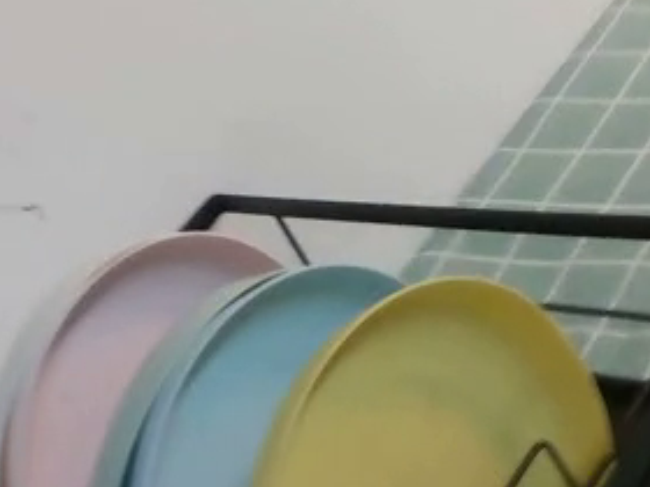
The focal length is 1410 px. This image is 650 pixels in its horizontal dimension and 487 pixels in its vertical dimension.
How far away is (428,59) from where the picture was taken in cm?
81.6

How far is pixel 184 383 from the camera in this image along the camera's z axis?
19.16 inches

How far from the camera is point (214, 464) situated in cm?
49.7

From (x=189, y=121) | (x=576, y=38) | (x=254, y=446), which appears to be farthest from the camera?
(x=576, y=38)

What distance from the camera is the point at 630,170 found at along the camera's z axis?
804mm

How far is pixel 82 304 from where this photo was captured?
55.6 cm

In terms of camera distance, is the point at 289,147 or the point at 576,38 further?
the point at 576,38

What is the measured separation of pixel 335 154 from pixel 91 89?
0.547ft

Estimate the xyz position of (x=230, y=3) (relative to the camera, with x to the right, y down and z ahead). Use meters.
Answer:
(-0.046, -0.118, 0.701)

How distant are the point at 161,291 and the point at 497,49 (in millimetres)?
356

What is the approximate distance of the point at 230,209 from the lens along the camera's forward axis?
0.685m

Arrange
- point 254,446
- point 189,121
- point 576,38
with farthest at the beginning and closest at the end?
1. point 576,38
2. point 189,121
3. point 254,446

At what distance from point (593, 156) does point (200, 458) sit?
41.0 centimetres

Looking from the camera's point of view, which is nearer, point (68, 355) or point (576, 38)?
point (68, 355)

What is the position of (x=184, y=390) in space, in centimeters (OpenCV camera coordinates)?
(-4.9, 5.2, 48.9)

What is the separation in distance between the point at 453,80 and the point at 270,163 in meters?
0.158

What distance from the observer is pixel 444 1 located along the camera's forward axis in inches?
32.43

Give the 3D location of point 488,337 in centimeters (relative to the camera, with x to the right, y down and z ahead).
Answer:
(5.9, 3.4, 51.3)

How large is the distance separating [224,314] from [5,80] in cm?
17.5

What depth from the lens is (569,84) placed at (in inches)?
35.70

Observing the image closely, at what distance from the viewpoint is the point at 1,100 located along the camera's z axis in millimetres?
604

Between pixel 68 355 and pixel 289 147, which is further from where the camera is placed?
pixel 289 147

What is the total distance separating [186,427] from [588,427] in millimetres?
161
